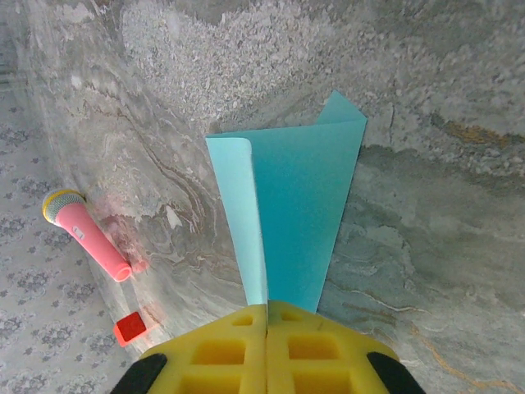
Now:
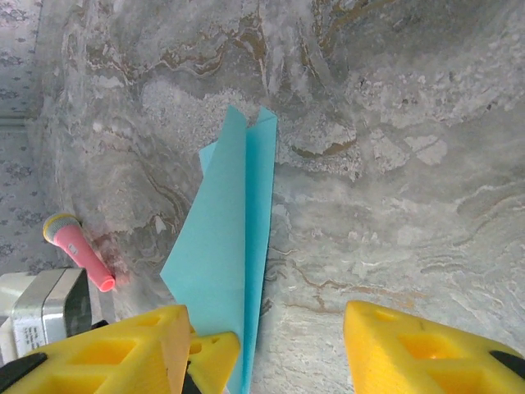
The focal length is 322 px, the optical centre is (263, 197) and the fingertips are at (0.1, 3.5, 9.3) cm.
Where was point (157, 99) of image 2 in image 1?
[143, 33]
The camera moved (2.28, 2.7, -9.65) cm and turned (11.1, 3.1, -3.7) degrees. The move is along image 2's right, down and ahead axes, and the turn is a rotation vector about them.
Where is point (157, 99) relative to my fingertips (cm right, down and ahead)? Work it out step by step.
In image 1: (143, 33)
Lens distortion: small
Corrected for the turn = (143, 33) rotated by (-11.1, -3.1, 3.7) degrees = (141, 96)
Shift in x = 141 - 157 = -16 px
Pixels from centre = 141 - 263 = -122 px
Depth = (focal length * move right - pixels from centre * move ahead) / shift = (322 * 2.28 - (-122) * (-9.65)) / (-16) = (734.16 - 1177.3) / (-16) = -443.14 / (-16) = 27.7 cm
Right of the camera = (x - centre x) * depth / focal length = (157 - 263) * 27.7 / 322 = -9.1 cm
Down from the camera = (y - centre y) * depth / focal length = (99 - 197) * 27.7 / 322 = -8.4 cm
From the fingertips = (right, down, depth) - fingertips = (-9.1, -8.4, 27.7) - (0.1, 3.5, 9.3) = (-9.2, -11.9, 18.4) cm
Between the fingers? no
